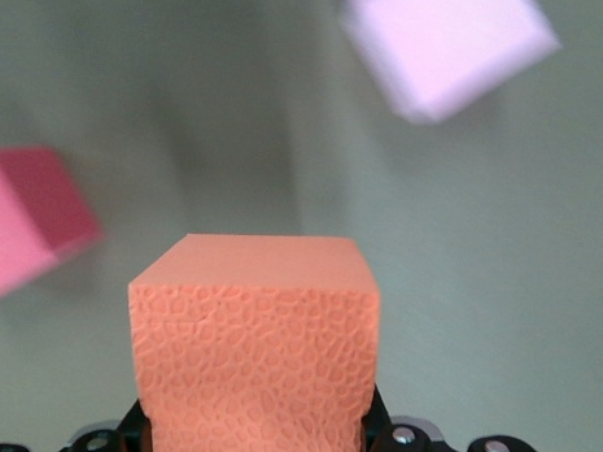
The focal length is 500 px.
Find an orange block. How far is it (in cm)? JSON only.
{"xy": [257, 327], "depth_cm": 11.8}
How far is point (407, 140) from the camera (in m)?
0.279
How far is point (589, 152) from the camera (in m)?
0.275
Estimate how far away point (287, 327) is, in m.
0.118
